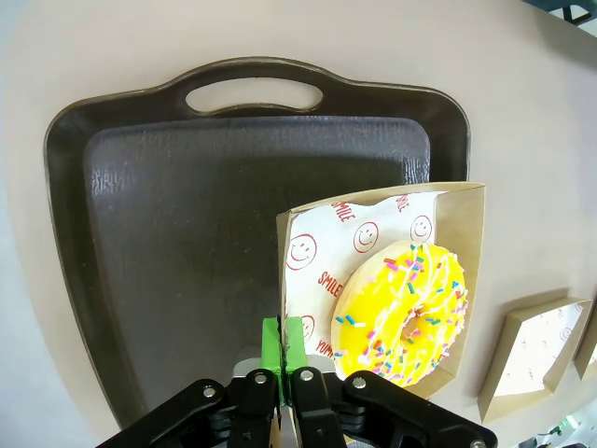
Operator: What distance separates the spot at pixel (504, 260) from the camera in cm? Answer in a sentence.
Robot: It's 27.4 cm away.
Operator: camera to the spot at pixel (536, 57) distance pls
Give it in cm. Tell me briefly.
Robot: 22.4 cm, roughly.
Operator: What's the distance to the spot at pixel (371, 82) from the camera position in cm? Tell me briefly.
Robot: Depth: 19.5 cm.
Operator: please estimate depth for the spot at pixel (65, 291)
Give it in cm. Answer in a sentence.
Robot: It's roughly 23.3 cm from the lens.
